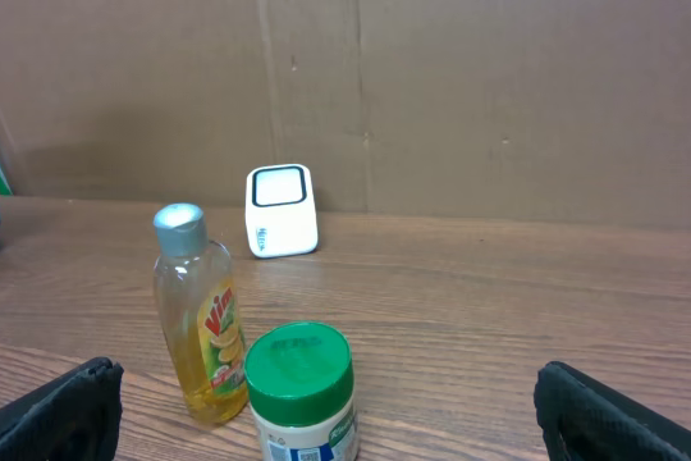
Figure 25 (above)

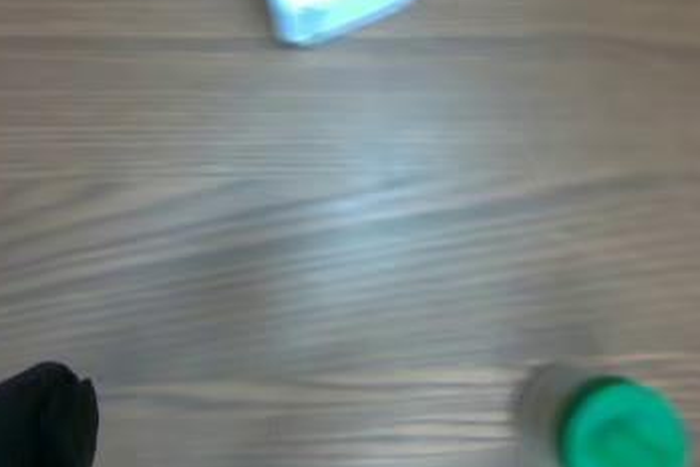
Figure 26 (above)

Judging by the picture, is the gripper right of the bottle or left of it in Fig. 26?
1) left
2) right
1
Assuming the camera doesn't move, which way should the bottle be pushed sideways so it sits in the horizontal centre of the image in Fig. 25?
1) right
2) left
1
